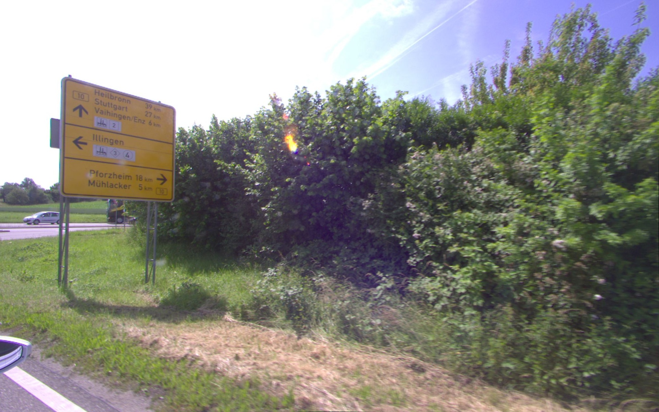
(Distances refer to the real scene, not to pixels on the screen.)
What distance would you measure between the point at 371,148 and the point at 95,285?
7434mm

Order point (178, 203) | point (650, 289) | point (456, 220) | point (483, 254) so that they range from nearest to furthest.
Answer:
1. point (650, 289)
2. point (483, 254)
3. point (456, 220)
4. point (178, 203)

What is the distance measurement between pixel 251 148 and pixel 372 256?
6.11 m

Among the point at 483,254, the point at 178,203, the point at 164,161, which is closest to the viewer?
the point at 483,254

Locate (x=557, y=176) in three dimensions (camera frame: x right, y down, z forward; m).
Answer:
(2.90, -0.44, 4.29)

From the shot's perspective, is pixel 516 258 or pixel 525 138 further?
pixel 525 138

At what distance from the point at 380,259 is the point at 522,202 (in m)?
3.55

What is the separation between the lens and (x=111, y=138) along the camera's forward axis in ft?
26.3

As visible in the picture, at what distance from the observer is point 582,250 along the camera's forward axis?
4.00m

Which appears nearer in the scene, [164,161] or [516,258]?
[516,258]

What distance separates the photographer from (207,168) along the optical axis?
38.5 ft

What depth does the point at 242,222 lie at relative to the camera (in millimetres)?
10557

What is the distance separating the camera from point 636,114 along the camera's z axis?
5.27 meters

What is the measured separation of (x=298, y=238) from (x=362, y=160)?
394cm

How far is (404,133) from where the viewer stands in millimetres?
7815

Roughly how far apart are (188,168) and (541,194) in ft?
33.3

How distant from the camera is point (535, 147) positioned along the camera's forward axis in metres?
5.82

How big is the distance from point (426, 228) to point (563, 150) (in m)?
2.43

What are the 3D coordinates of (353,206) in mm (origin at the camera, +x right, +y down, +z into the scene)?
(566, -143, 8133)

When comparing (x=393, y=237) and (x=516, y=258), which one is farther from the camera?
(x=393, y=237)

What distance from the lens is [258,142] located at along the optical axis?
9.53 m

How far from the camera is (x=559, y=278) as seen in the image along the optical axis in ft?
14.8

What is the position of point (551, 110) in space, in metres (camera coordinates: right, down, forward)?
(2.86, -1.26, 4.34)
